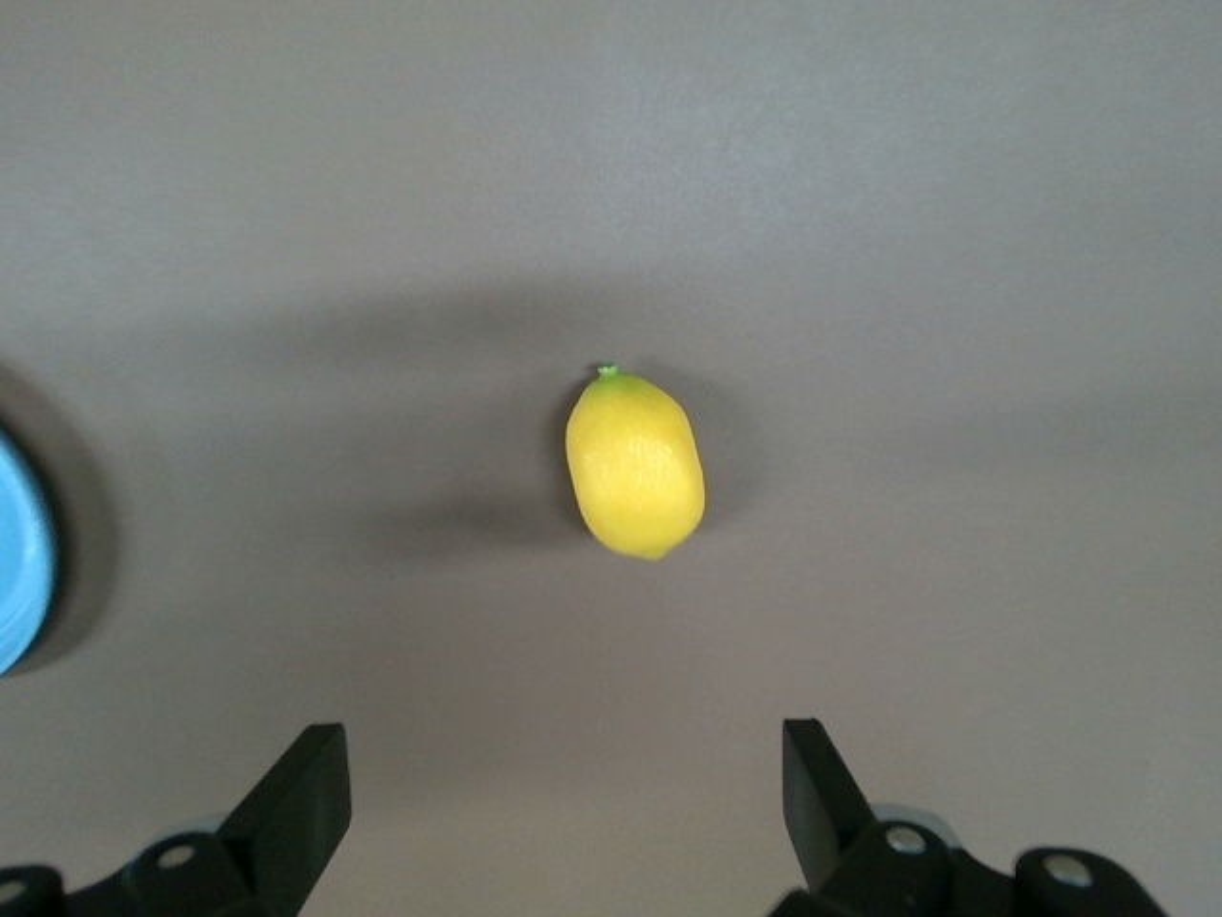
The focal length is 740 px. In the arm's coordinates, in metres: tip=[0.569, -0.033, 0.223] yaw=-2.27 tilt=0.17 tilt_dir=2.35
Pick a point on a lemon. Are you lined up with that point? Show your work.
Lemon: at (631, 444)
Where the gripper would land: (593, 490)
Offset right in the image ≈ 0.017 m
Offset up in the image ≈ 0.021 m
Image right, in the arm's axes = (cos(yaw), sin(yaw)) = (cos(-2.27), sin(-2.27)) = (-0.644, -0.765)
Image up, in the arm's axes = (-sin(yaw), cos(yaw)) = (0.765, -0.644)
Move = offset right · image right + offset up · image up = 0.017 · (-0.644, -0.765) + 0.021 · (0.765, -0.644) = (0.005, -0.027) m
Target = tip + move = (0.569, -0.033) + (0.005, -0.027) = (0.574, -0.060) m
Length of the move = √(0.005² + (-0.027)²) = 0.027 m
Lined up (within 0.02 m)? 0.027 ≥ 0.02, so no
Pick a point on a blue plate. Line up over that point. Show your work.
Blue plate: at (27, 526)
Where the gripper would land: (593, 490)
Offset right in the image ≈ -0.291 m
Offset up in the image ≈ -0.032 m
Image right, in the arm's axes = (cos(yaw), sin(yaw)) = (cos(-2.27), sin(-2.27)) = (-0.644, -0.765)
Image up, in the arm's axes = (-sin(yaw), cos(yaw)) = (0.765, -0.644)
Move = offset right · image right + offset up · image up = -0.291 · (-0.644, -0.765) + (-0.032) · (0.765, -0.644) = (0.163, 0.243) m
Target = tip + move = (0.569, -0.033) + (0.163, 0.243) = (0.732, 0.210) m
Length of the move = √(0.163² + 0.243²) = 0.293 m
Lined up before the move (within 0.02 m)? 0.293 ≥ 0.02, so no
